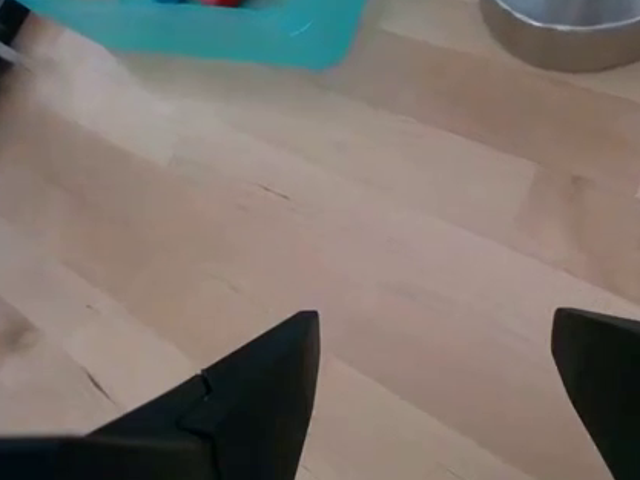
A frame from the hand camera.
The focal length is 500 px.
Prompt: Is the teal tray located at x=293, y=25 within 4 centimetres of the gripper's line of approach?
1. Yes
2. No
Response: 2

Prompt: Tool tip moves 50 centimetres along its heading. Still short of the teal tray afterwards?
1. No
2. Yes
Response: 1

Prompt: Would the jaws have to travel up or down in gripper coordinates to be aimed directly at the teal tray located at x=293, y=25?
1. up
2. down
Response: 1

